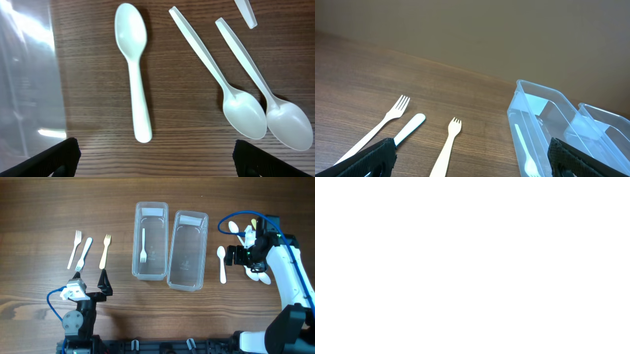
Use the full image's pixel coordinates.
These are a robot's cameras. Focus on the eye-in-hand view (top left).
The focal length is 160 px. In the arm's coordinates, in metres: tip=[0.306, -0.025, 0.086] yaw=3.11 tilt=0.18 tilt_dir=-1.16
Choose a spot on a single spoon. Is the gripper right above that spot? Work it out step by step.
Single spoon: at (135, 73)
Going straight down, the gripper lands at: (162, 95)
Offset right in the image ≈ -0.030 m
Offset up in the image ≈ 0.027 m
Image right, in the arm's axes = (cos(yaw), sin(yaw)) = (cos(3.11), sin(3.11)) = (-1.000, 0.032)
Image up, in the arm's axes = (-sin(yaw), cos(yaw)) = (-0.032, -1.000)
Move = offset right · image right + offset up · image up = -0.030 · (-1.000, 0.032) + 0.027 · (-0.032, -1.000) = (0.029, -0.028) m
Target = tip + move = (0.306, -0.025) + (0.029, -0.028) = (0.335, -0.053) m
Distance to move = √(0.029² + (-0.028)²) = 0.040 m
Lined up (within 0.02 m)? 0.040 ≥ 0.02, so no
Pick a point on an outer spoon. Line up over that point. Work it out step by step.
Outer spoon: at (288, 125)
Going straight down, the gripper lands at: (162, 95)
Offset right in the image ≈ 0.137 m
Offset up in the image ≈ -0.025 m
Image right, in the arm's axes = (cos(yaw), sin(yaw)) = (cos(3.11), sin(3.11)) = (-1.000, 0.032)
Image up, in the arm's axes = (-sin(yaw), cos(yaw)) = (-0.032, -1.000)
Move = offset right · image right + offset up · image up = 0.137 · (-1.000, 0.032) + (-0.025) · (-0.032, -1.000) = (-0.136, 0.029) m
Target = tip + move = (0.306, -0.025) + (-0.136, 0.029) = (0.170, 0.004) m
Distance to move = √((-0.136)² + 0.029²) = 0.139 m
Lined up to begin with (within 0.02 m)? 0.139 ≥ 0.02, so no
